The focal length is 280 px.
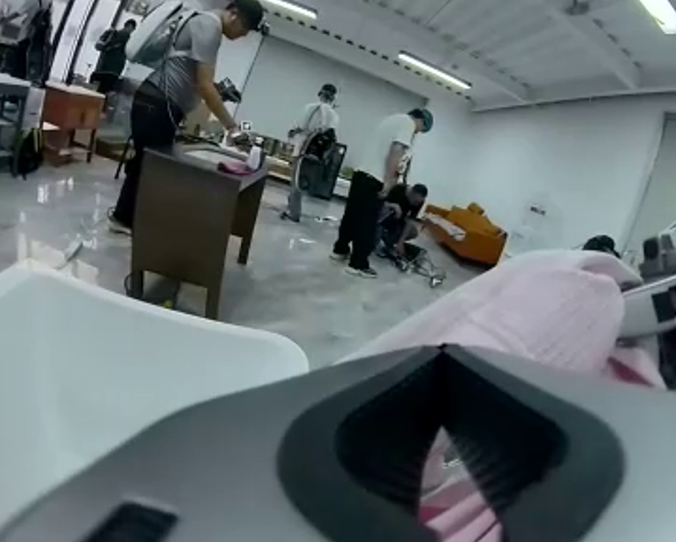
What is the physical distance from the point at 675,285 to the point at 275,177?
212.22 inches

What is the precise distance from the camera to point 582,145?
2302mm

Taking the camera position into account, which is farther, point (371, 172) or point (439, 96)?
point (439, 96)

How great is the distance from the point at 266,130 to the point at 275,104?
49.1 cm

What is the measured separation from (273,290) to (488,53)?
148.66 inches

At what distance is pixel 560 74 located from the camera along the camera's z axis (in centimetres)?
222.9

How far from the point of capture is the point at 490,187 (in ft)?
13.23

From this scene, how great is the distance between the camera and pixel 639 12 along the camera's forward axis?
0.73m

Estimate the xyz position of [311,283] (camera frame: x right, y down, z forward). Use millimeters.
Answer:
(-200, 94, 2259)

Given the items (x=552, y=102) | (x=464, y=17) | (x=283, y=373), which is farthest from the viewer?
(x=552, y=102)

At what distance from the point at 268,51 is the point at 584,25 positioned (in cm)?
474.2

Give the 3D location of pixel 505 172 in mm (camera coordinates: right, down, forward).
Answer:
(2559, -1504, 3695)

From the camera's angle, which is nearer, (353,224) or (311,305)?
(311,305)

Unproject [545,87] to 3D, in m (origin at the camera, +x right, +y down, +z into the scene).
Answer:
(2.806, -2.576, 2.718)

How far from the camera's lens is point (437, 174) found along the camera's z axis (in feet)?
15.99

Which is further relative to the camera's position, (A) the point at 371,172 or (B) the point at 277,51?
(B) the point at 277,51

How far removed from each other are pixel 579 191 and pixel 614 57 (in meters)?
1.57

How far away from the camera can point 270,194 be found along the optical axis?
4.29 meters

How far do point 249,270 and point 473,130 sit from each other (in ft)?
15.11

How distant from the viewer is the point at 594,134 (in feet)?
7.01

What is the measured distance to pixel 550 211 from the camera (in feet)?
8.94

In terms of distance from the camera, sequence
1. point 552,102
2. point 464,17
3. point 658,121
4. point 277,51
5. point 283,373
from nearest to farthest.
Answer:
point 283,373 < point 658,121 < point 464,17 < point 552,102 < point 277,51

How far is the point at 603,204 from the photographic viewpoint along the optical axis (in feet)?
6.75
